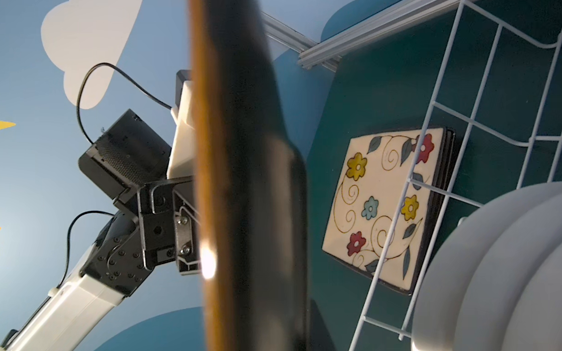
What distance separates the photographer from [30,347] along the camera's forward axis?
1.174ft

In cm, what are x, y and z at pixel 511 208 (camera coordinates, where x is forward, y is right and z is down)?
(18.0, 12.9, 1.7)

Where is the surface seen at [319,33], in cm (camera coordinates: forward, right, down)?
(73.8, 9.3, -33.0)

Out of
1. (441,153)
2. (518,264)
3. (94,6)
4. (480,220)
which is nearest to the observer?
(518,264)

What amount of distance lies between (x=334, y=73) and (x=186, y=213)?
28.35 inches

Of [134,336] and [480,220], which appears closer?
[480,220]

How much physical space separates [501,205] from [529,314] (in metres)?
0.057

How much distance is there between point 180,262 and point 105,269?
0.458 feet

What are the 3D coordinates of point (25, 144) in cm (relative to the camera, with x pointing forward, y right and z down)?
(63.1, -54.5, -6.2)

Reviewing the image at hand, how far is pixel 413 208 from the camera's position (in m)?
0.428

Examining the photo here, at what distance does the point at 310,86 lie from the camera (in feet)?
2.753

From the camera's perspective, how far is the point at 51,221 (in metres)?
0.671

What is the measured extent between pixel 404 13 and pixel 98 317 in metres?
0.562

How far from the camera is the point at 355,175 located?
57.2 centimetres

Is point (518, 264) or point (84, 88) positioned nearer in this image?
point (518, 264)

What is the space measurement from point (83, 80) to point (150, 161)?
0.457m

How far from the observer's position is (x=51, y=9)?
61.0 centimetres

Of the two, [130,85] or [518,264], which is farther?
[130,85]

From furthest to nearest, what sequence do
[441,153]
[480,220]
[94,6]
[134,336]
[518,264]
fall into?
[134,336]
[94,6]
[441,153]
[480,220]
[518,264]

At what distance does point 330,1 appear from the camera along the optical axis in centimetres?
60.3

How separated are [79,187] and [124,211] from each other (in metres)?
0.474

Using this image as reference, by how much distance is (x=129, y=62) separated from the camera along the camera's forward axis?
0.682m

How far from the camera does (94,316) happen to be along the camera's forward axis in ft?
1.150
